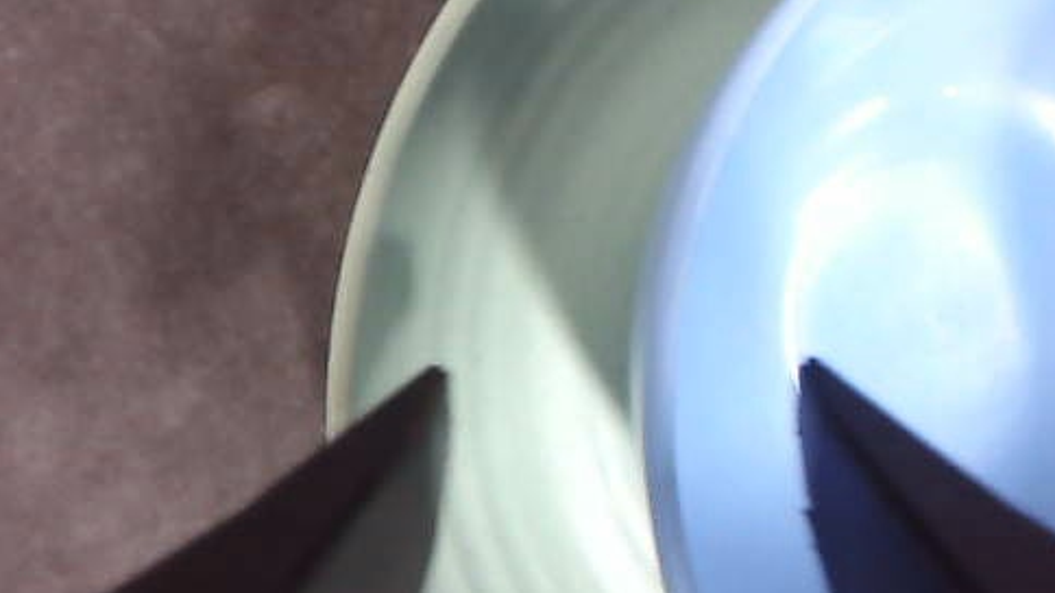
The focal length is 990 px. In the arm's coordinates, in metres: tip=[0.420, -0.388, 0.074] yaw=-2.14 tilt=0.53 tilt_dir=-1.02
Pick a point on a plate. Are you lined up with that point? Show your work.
Plate: at (574, 59)
Going straight down, the gripper lands at: (634, 391)
Offset right in the picture ~ -0.002 m
Offset up in the picture ~ 0.047 m
Picture right, in the arm's axes = (cos(yaw), sin(yaw)) = (cos(-2.14), sin(-2.14)) = (-0.539, -0.842)
Picture up, in the arm's axes = (-sin(yaw), cos(yaw)) = (0.842, -0.539)
Move = offset right * picture right + offset up * picture up = -0.002 * (-0.539, -0.842) + 0.047 * (0.842, -0.539) = (0.041, -0.024) m
New position = tip + move = (0.420, -0.388) + (0.041, -0.024) = (0.461, -0.412) m
Distance to move = sqrt(0.041**2 + (-0.024)**2) = 0.048 m
Lined up (within 0.02 m)? 0.048 >= 0.02, so no
